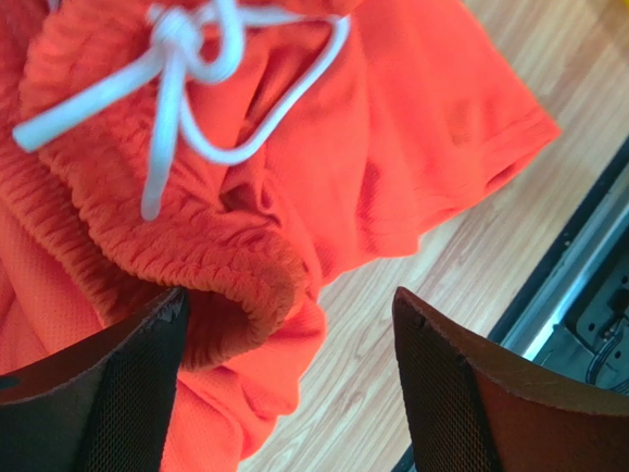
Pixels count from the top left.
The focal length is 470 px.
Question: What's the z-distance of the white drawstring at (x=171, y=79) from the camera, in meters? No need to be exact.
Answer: 0.12

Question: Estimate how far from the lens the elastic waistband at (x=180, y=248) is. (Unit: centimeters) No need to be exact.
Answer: 14

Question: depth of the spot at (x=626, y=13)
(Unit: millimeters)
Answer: 296

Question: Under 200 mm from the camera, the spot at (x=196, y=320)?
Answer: Yes

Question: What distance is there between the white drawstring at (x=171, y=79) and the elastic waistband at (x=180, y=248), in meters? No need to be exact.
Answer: 0.05

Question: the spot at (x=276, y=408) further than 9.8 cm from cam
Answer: Yes

